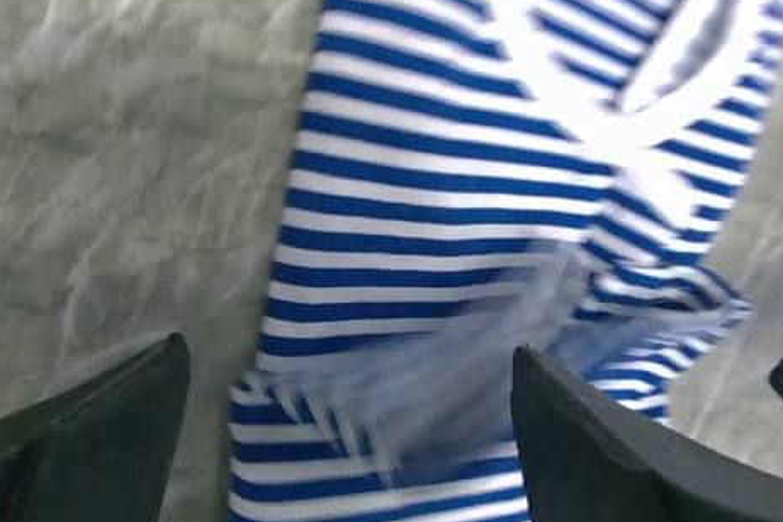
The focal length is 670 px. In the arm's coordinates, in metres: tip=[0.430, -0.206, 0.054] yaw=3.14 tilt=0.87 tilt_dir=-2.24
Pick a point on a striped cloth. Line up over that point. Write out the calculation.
Striped cloth: pixel (552, 41)
Spot straight below the gripper: (278, 321)
Offset right in the picture ≈ 0.093 m
Offset up in the picture ≈ 0.076 m
Picture right, in the arm's axes = (cos(yaw), sin(yaw)) = (cos(3.14), sin(3.14)) = (-1.000, 0.002)
Picture up, in the arm's axes = (-sin(yaw), cos(yaw)) = (-0.002, -1.000)
Move = offset right × picture right + offset up × picture up = 0.093 × (-1.000, 0.002) + 0.076 × (-0.002, -1.000) = (-0.093, -0.076) m
New position = tip + move = (0.430, -0.206) + (-0.093, -0.076) = (0.337, -0.282) m
Distance to move = √((-0.093)² + (-0.076)²) = 0.120 m
Lined up already (within 0.02 m)? 0.120 ≥ 0.02, so no
